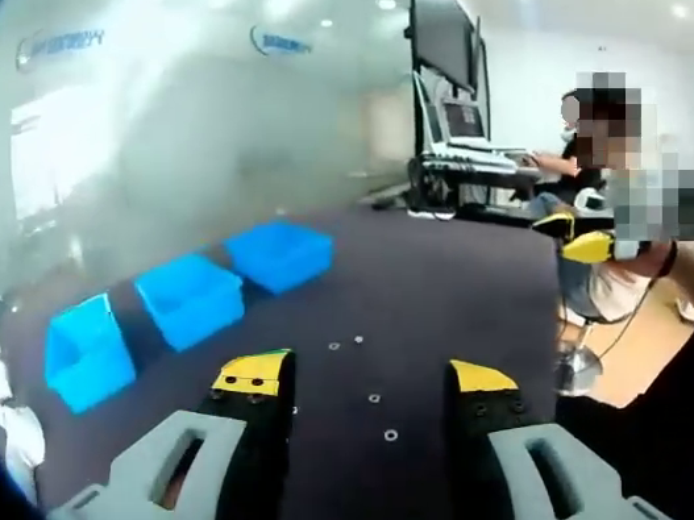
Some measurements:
1. What depth does the camera see the surface at 325,0 at? Round it.
about 66 centimetres
2. how far is it the surface at 328,181 to the surface at 179,375
Round it.
about 80 centimetres
3. What's the depth of the surface at 182,159 in this frame? Round it.
about 53 centimetres
